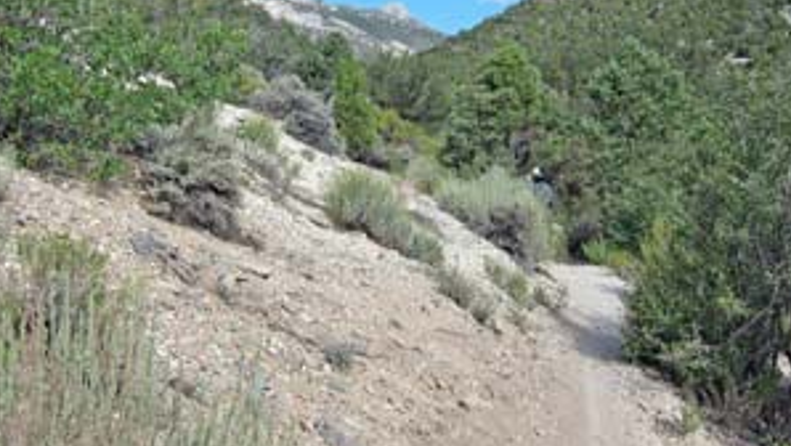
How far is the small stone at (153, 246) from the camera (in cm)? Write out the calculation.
Edge pixels: (130, 238), (171, 252)
Real span ≈ 31.5 cm
Apparent span = √((171 − 130)² + (252 − 238)²) = 43 px
Focal length ≈ 830 px
Depth = focal length × real span / apparent span = 830 × 31.5 / 43 = 608.0 cm
